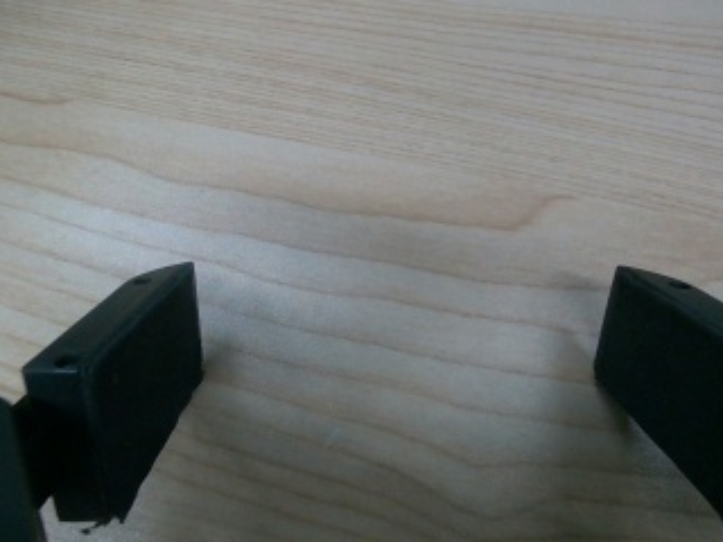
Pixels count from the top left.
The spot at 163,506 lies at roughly 88 mm from the camera.
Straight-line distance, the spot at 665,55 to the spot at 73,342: 167 mm.
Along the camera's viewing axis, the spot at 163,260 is 112 mm out.
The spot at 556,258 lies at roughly 113 mm from the camera.
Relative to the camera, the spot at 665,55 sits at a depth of 145 mm.
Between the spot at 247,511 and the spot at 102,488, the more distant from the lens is the spot at 247,511.
